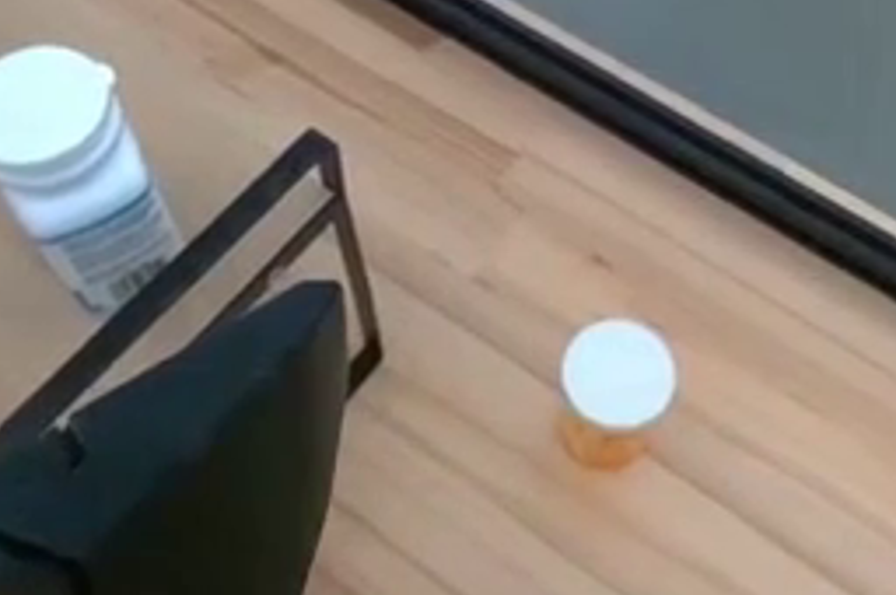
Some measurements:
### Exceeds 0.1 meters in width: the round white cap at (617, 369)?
Nope.

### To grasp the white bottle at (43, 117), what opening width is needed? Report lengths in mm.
38 millimeters.

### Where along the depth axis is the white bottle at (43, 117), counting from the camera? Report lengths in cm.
30.7 centimeters.

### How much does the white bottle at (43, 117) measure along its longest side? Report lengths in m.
0.077 meters.

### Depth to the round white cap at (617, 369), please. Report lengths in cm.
45.1 centimeters.

